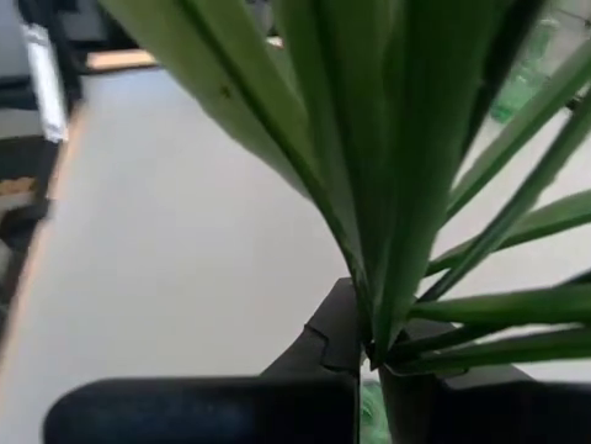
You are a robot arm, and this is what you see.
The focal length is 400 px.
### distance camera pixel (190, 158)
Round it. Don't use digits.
Fifty-one centimetres.

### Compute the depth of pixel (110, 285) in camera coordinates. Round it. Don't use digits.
Thirty-seven centimetres.

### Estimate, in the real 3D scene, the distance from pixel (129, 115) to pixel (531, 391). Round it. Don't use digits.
Sixty-three centimetres.

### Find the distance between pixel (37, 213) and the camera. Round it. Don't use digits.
Forty-four centimetres.

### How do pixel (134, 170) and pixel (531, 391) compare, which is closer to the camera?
Pixel (531, 391).

